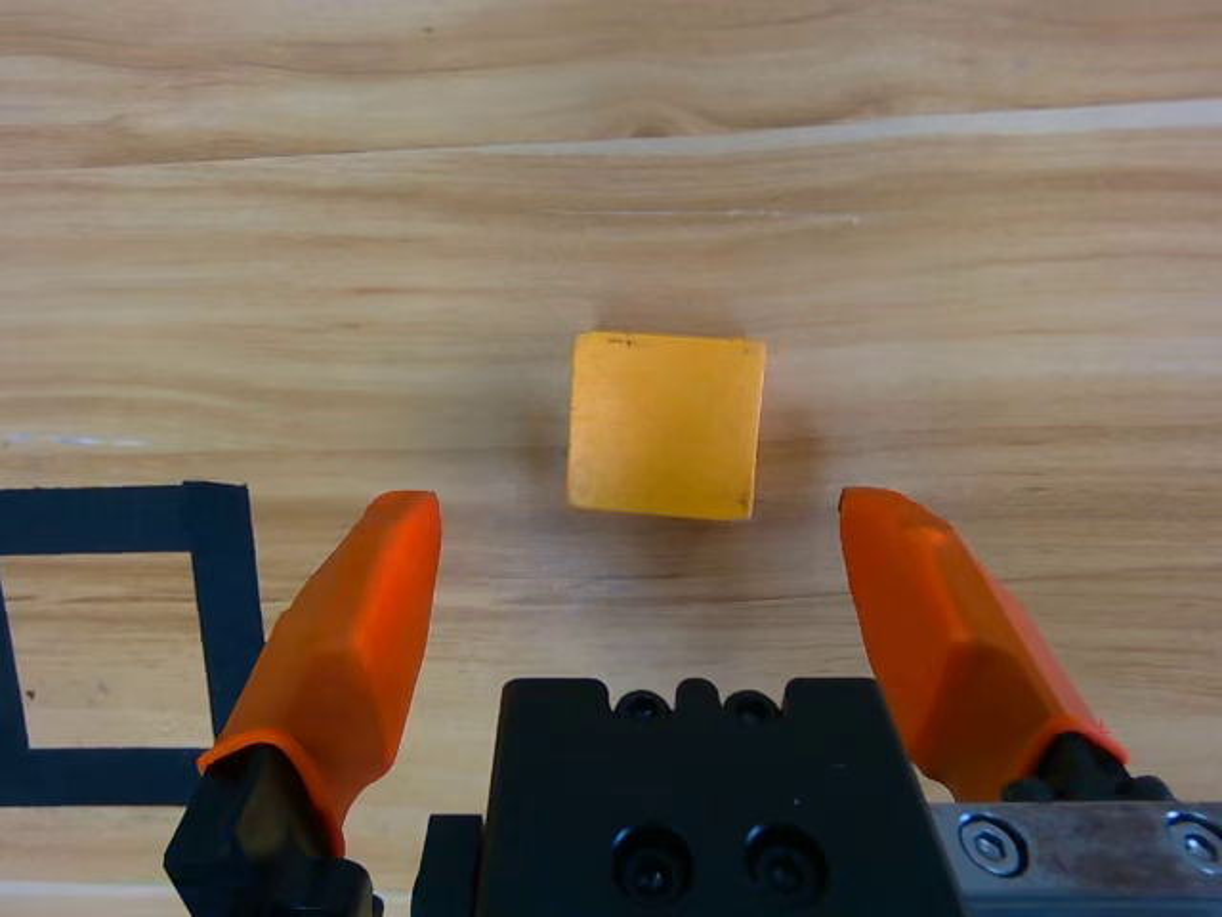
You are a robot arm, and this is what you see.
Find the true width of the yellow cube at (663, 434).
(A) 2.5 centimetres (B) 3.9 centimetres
(B)
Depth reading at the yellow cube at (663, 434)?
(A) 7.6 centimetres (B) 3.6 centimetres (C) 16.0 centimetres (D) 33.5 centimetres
(C)
